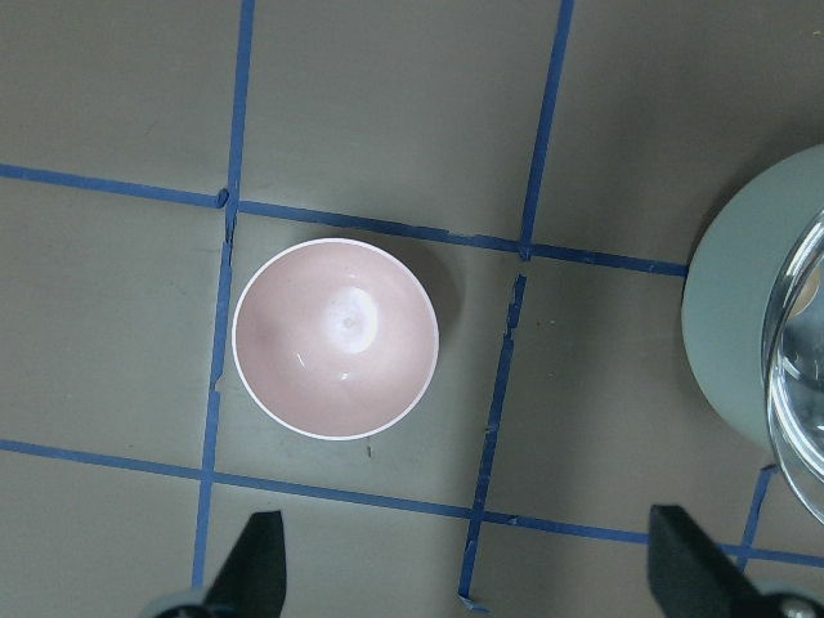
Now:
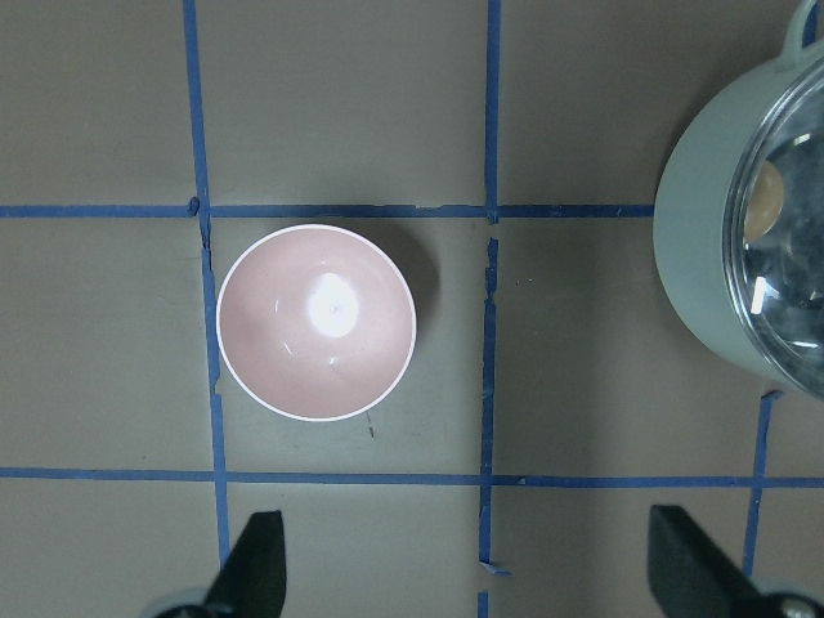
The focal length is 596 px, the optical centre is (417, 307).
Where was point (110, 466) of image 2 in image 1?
[93, 450]
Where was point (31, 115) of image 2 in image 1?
[65, 78]
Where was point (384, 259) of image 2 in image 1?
[413, 282]
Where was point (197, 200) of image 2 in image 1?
[227, 192]
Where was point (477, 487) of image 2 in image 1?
[466, 521]
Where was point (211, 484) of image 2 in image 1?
[196, 483]
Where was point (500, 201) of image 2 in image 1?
[534, 239]
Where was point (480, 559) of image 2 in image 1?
[460, 593]
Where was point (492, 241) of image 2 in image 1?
[520, 278]
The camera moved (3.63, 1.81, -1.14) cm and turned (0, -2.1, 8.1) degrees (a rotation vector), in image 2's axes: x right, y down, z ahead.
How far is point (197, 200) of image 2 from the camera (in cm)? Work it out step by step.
In image 1: (227, 192)
Lens distortion: small
Without the rotation = (227, 192) rotated by (0, 2.1, -8.1) degrees = (237, 219)
Shift in x = 237 - 197 = 40 px
Pixels from centre = 237 - 417 = -180 px
Depth = (focal length * move right - pixels from centre * move ahead) / shift = (596 * 3.63 - (-180) * (-1.14)) / 40 = (2163.48 - 205.2) / 40 = 1958.28 / 40 = 49.0 cm
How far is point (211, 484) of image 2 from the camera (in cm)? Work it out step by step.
In image 1: (196, 483)
Lens distortion: small
Without the rotation = (196, 483) rotated by (0, 2.1, -8.1) degrees = (247, 508)
Shift in x = 247 - 211 = 36 px
Pixels from centre = 247 - 417 = -170 px
Depth = (focal length * move right - pixels from centre * move ahead) / shift = (596 * 3.63 - (-170) * (-1.14)) / 36 = (2163.48 - 193.8) / 36 = 1969.68 / 36 = 54.7 cm
